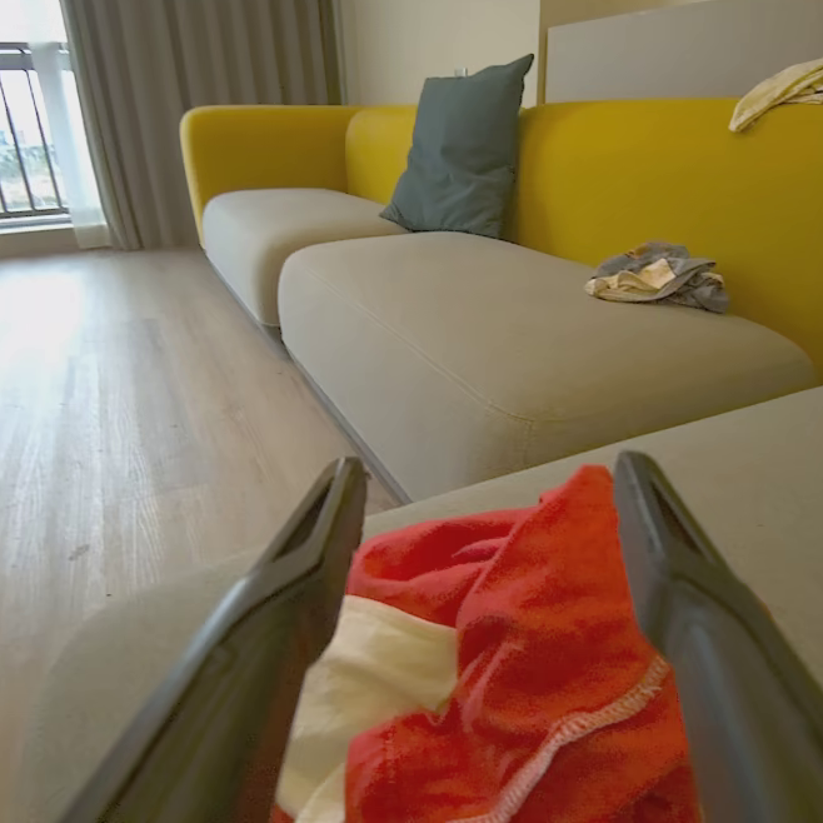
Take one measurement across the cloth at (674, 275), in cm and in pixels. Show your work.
Physical size ≈ 18.8 cm
Endpoints: (598, 267), (722, 281)
Apparent size = √((722 − 598)² + (281 − 267)²) = 125 px
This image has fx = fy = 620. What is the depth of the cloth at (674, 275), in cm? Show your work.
Depth = focal length × physical size / apparent size = 620 × 18.8 / 125 = 93.2 cm
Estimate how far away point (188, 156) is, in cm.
237.5
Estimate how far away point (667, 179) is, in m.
1.12
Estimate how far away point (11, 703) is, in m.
0.72
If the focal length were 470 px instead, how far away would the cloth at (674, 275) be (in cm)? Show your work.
Depth = focal length × physical size / apparent size = 470 × 18.8 / 125 = 70.7 cm
